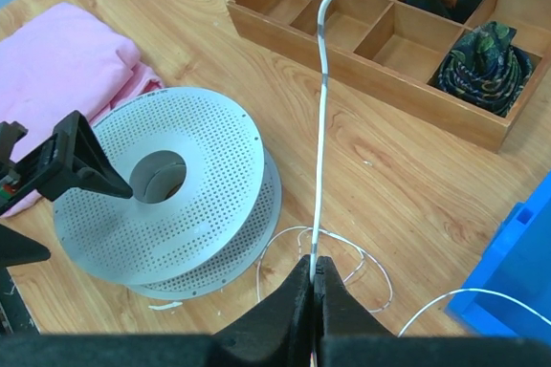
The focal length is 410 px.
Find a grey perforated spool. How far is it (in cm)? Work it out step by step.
Location: (178, 138)
Endpoints: (94, 276), (237, 105)
Size in the image = sqrt((237 - 94)^2 + (276 - 105)^2) = 223 px
Physical size ≈ 19.5 cm
Distance = focal length * physical size / size in the image = 410 * 19.5 / 223 = 35.9 cm
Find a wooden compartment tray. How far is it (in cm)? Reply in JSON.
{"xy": [389, 42], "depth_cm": 47.9}
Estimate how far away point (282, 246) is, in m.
0.400
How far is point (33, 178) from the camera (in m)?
0.242
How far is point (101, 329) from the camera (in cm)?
39.0
